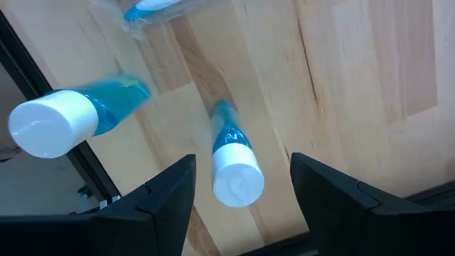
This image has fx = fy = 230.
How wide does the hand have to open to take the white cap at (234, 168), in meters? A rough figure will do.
0.02 m.

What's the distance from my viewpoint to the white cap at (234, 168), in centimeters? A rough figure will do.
9 cm.

